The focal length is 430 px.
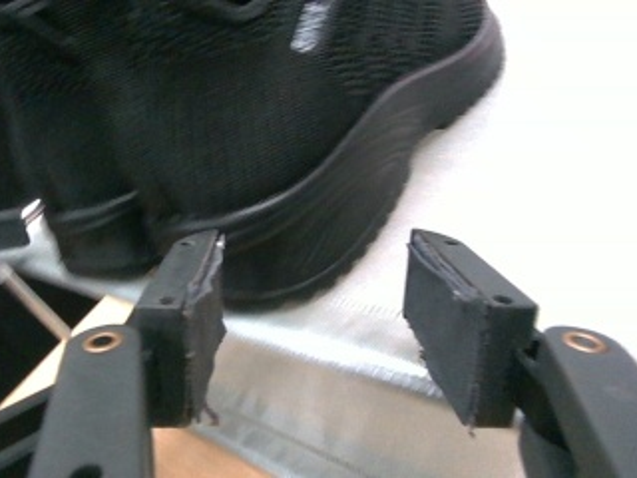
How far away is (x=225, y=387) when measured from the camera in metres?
0.384

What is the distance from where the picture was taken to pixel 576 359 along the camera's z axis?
0.068m

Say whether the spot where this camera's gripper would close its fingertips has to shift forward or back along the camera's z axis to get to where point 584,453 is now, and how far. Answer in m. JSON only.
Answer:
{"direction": "back", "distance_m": 0.056}

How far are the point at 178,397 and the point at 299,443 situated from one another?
27.7 centimetres

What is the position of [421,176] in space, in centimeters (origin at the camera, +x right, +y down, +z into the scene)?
(4.7, -2.9, 20.8)

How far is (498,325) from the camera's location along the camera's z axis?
7.5 centimetres

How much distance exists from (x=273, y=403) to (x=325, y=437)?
0.057m

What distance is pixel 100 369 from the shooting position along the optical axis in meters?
0.060

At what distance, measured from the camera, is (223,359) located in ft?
1.348

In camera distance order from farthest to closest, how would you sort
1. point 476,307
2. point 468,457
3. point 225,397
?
point 225,397, point 468,457, point 476,307

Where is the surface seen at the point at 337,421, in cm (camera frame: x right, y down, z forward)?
(1.3, 13.6, 32.4)

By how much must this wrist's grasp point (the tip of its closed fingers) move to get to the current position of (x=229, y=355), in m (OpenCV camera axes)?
(-0.084, 0.106, 0.298)

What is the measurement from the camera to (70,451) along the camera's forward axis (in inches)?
1.84

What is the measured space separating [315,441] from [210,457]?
0.091 m

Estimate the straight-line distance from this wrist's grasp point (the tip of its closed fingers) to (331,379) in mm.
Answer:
262

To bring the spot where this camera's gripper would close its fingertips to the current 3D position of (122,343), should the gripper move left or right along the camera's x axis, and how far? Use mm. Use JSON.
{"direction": "left", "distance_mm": 29}

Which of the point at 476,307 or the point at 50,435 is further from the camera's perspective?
the point at 476,307

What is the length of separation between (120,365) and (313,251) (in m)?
0.113

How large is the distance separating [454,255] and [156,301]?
0.202 feet

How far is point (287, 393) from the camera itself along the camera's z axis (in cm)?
35.7

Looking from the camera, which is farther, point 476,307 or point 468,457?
point 468,457

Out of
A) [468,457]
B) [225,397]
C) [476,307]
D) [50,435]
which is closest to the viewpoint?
[50,435]

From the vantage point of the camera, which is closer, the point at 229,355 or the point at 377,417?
the point at 377,417

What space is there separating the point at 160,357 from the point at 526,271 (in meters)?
0.140

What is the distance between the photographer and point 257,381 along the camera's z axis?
37.7 centimetres

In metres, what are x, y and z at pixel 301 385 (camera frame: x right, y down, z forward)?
(-0.015, 0.121, 0.357)

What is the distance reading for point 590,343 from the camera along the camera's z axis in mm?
73
